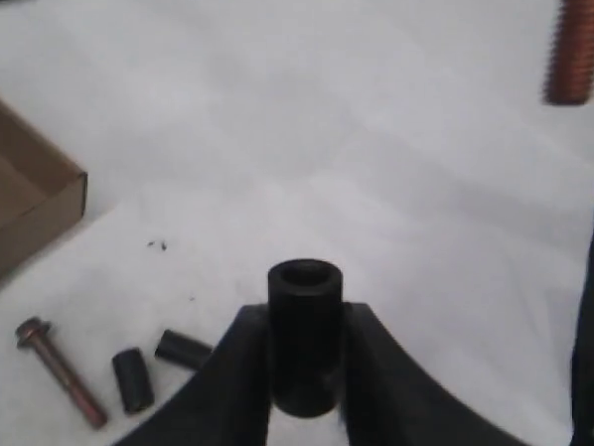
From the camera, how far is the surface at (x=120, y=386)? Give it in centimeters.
approximately 29.9 centimeters
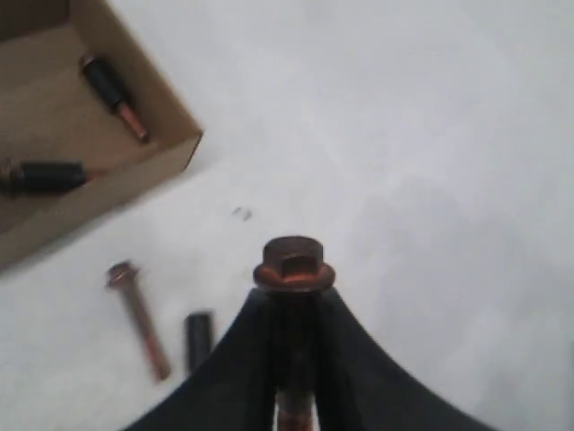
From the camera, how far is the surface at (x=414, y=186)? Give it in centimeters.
approximately 46.6 centimeters
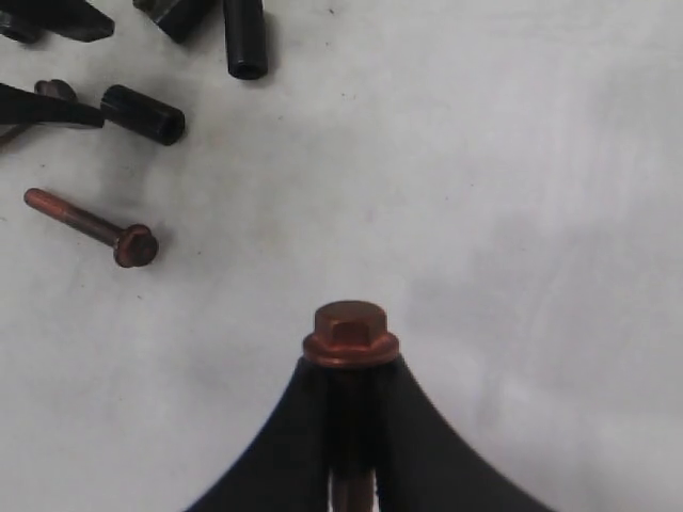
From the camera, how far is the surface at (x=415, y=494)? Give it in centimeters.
approximately 6.8 centimeters
